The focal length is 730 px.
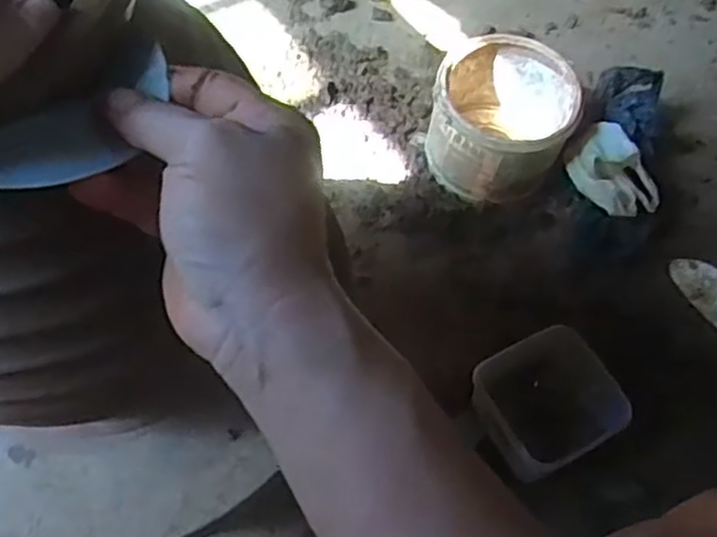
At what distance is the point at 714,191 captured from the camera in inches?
39.47

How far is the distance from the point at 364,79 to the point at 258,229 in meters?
0.825

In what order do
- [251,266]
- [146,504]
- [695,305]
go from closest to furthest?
[251,266] < [146,504] < [695,305]

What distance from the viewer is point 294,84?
1.045 meters

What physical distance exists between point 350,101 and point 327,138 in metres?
0.071

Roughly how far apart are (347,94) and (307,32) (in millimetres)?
134

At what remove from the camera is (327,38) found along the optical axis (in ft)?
3.561

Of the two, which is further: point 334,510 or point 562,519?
point 562,519

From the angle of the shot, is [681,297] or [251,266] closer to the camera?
[251,266]

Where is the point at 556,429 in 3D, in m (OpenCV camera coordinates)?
(0.220, 0.179, 0.812)

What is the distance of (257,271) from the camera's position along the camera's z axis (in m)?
0.266

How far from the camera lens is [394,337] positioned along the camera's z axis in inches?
34.60

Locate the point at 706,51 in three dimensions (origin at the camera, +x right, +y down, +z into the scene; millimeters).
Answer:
(536, -335, 1128)

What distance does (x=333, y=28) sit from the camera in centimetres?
109.9

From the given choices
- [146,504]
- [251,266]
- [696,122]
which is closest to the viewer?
[251,266]

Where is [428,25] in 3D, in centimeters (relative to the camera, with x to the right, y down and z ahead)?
(10.7, -37.0, 111.6)

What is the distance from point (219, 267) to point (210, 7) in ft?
3.117

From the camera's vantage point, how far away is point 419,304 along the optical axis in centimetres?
89.9

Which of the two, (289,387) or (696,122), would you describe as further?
(696,122)

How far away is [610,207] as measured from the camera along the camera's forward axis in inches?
34.38

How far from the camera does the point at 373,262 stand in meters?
0.926

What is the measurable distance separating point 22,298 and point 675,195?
885 mm

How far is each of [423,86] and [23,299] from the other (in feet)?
2.609
